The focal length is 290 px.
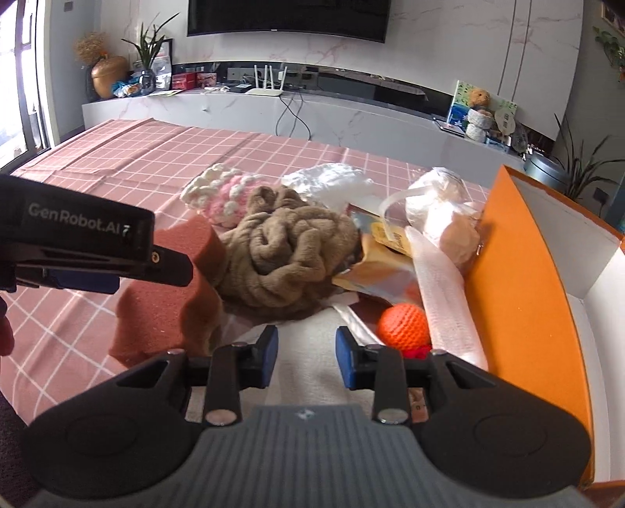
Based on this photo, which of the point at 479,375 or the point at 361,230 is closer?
the point at 479,375

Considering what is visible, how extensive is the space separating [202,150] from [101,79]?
2.053m

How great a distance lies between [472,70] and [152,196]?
169.1cm

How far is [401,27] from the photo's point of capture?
44.72 inches

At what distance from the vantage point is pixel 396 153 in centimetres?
139.7

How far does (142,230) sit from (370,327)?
0.177 m

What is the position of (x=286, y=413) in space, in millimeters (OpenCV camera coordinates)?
(-5, 33, 58)

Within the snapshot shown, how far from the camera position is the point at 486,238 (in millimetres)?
239

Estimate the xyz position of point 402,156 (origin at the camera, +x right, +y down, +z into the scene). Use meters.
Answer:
(0.486, -0.548, 1.396)

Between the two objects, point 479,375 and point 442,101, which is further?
point 442,101

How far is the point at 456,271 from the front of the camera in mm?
234

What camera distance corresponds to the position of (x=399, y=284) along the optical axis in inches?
8.51

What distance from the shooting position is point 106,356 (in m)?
0.173

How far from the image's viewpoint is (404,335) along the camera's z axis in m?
0.177

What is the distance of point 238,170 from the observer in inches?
12.91

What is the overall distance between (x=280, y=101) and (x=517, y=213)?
1471mm

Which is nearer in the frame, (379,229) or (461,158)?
(379,229)
